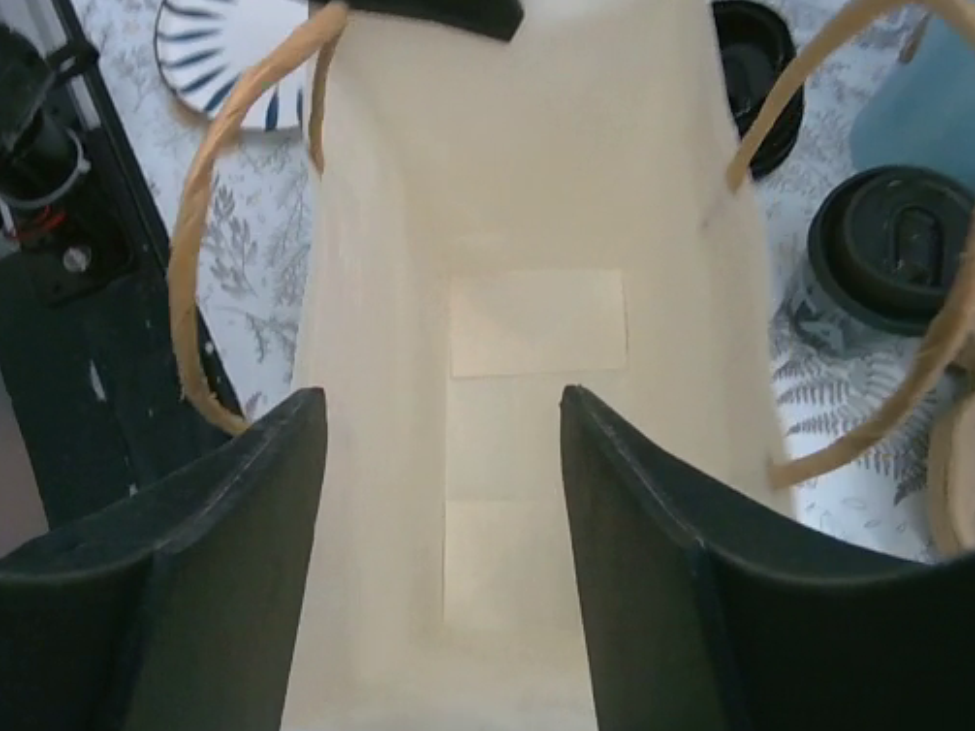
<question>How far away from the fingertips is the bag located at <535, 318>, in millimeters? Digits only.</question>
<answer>292</answer>
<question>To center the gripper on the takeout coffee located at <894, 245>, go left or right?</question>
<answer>right</answer>
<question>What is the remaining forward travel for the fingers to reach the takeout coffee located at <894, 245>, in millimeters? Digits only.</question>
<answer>177</answer>
